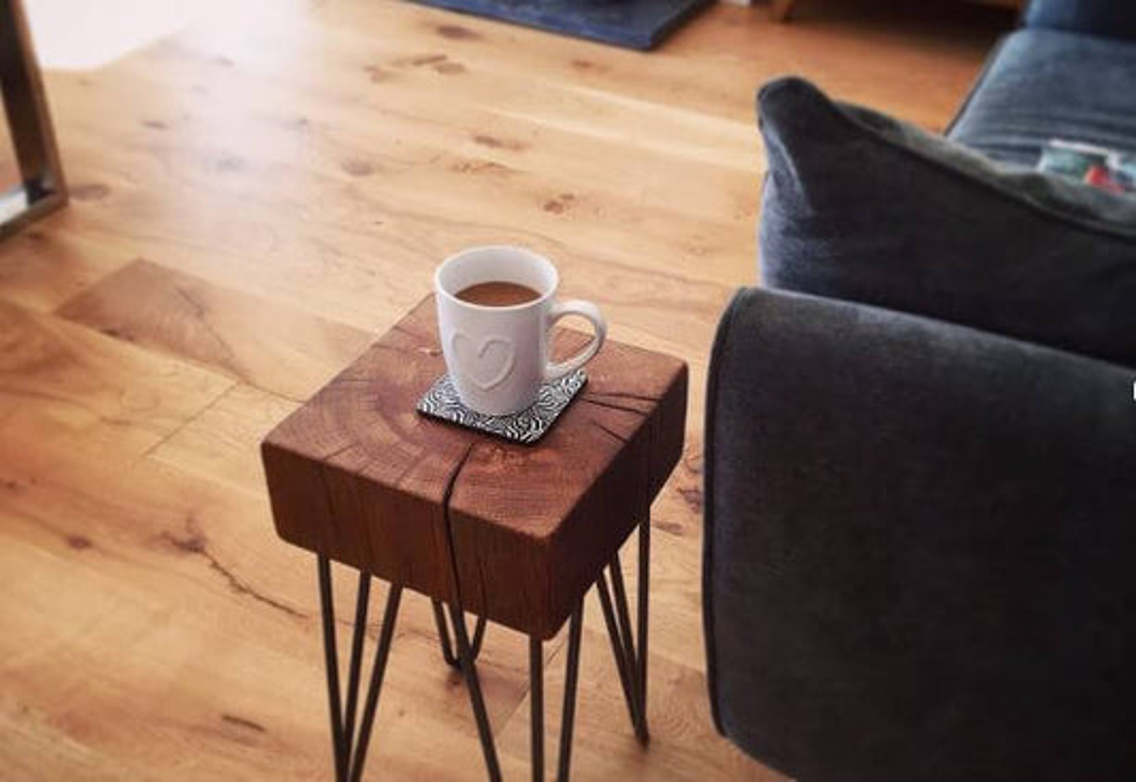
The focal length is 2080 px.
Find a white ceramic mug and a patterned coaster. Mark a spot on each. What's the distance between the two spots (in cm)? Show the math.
White ceramic mug: pixel (504, 333), depth ≈ 140.1 cm
Patterned coaster: pixel (510, 422), depth ≈ 145.1 cm
Offset across the image ≈ 6.1 cm
Depth offset = 145.1 − 140.1 = 5.0 cm
Total distance = √(offset across the image² + depth offset²) = √(6.1² + 5.0²) = 7.9 cm
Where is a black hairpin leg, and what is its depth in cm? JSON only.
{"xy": [623, 631], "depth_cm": 166.2}
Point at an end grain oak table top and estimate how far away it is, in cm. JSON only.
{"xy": [476, 480], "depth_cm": 140.1}
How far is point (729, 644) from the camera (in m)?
1.460
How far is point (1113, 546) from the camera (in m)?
1.251
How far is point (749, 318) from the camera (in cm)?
130.0
